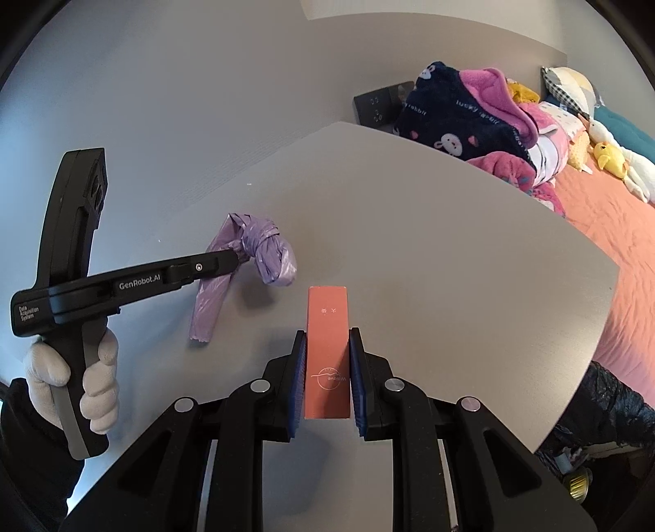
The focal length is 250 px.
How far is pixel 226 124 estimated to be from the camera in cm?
32.1

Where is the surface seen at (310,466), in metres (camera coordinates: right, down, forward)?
(-0.011, 0.120, 0.125)

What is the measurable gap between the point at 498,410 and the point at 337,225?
20.8cm

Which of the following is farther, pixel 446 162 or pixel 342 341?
pixel 446 162

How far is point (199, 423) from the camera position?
0.199 ft

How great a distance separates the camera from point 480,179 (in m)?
0.228

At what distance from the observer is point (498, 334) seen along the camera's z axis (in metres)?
0.140

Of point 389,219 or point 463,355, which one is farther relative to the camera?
point 389,219

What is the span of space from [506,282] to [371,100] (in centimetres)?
44.2

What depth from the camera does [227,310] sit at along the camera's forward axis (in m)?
0.217

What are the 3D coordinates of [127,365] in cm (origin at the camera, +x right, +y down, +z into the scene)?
(-23.7, 10.5, 21.1)

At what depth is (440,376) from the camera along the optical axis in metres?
0.138

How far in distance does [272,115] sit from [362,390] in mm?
424

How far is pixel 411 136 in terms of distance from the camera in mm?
413

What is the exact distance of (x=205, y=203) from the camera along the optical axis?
35.9 centimetres

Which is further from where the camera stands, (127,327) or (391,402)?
(127,327)

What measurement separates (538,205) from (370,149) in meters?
0.231

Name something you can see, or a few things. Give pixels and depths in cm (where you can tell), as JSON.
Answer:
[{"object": "grey table", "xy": [450, 254], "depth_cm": 18.7}, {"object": "flat salmon-pink box", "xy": [328, 327], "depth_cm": 11.5}, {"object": "orange cover", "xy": [614, 221]}, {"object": "dark bag", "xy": [610, 409]}]
